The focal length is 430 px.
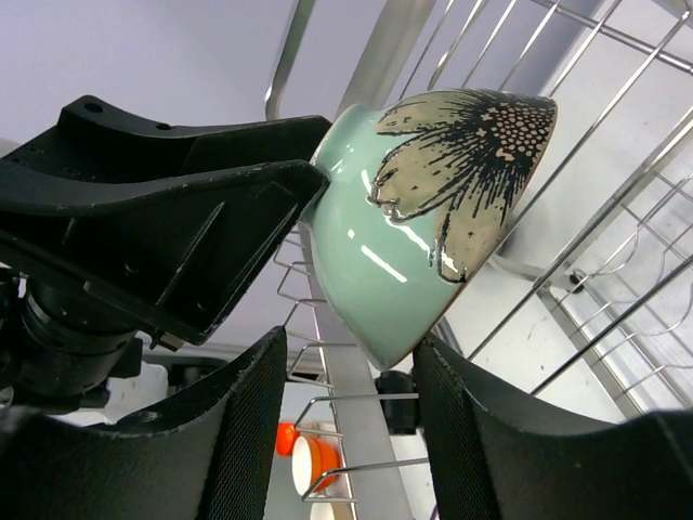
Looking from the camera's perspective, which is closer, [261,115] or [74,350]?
[74,350]

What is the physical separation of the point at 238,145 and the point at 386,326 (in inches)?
4.07

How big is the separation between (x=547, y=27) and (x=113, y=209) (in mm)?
688

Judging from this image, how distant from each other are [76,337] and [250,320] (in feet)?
2.28

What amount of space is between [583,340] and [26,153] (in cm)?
51.9

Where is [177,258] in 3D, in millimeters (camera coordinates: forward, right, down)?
(141, -59, -3)

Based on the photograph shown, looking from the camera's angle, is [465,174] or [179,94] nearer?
[465,174]

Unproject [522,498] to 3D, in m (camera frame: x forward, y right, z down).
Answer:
(0.059, 0.024, 0.033)

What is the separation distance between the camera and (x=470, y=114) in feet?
0.39

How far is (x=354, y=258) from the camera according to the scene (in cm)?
11.7

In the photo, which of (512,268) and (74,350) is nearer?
(74,350)

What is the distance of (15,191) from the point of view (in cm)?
13.1

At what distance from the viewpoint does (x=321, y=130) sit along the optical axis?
0.17m

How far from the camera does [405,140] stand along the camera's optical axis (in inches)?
4.67

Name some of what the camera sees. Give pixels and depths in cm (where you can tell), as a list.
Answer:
- orange-and-white dish (315, 467)
- bowl (368, 239): 11.4 cm

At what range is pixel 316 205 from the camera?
0.435 ft

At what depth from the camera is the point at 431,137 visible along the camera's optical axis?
0.12 metres

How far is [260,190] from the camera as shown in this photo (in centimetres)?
13.1
